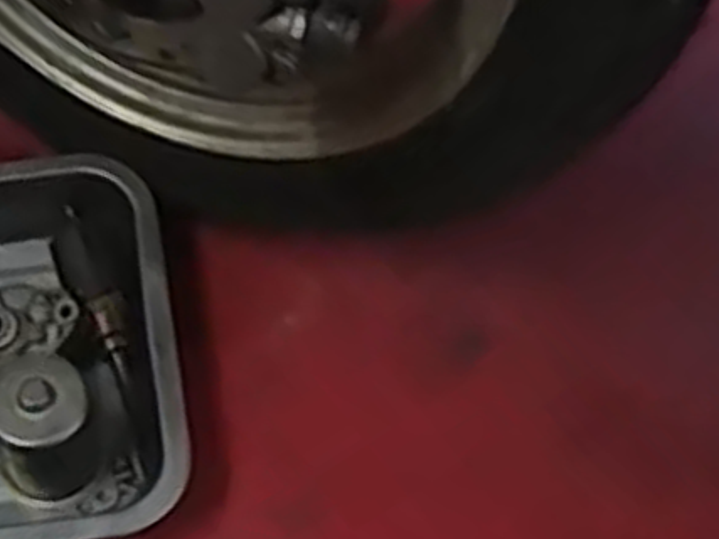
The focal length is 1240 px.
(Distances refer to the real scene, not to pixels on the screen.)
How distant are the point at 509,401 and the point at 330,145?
0.175 m

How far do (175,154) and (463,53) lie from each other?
0.185 metres

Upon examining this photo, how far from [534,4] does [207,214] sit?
235 mm

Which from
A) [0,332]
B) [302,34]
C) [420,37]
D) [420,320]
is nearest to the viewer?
[302,34]

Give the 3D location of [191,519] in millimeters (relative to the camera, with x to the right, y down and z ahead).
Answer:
(-84, 125, 609)

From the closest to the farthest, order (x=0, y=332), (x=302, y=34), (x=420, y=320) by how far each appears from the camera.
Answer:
(x=302, y=34) < (x=0, y=332) < (x=420, y=320)

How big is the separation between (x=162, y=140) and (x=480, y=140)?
0.620 ft

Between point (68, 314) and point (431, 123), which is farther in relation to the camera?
point (68, 314)

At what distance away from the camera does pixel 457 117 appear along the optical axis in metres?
0.533

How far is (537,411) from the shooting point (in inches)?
26.03

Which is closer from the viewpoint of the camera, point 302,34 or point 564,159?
point 302,34

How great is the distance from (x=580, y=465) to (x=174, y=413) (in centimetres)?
21.2

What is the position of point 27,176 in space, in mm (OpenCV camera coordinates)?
(-177, -50, 648)

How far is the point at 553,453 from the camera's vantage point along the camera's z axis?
0.648m

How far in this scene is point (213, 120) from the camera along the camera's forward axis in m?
0.622

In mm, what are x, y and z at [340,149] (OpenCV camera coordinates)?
(-9, -56, 584)

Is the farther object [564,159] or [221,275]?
[221,275]

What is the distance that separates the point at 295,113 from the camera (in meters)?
0.595

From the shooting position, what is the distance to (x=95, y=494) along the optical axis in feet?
1.959

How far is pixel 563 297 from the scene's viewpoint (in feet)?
2.327

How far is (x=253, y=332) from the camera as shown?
0.653 metres

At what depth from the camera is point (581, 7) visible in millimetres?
475

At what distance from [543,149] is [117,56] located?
21.5 cm
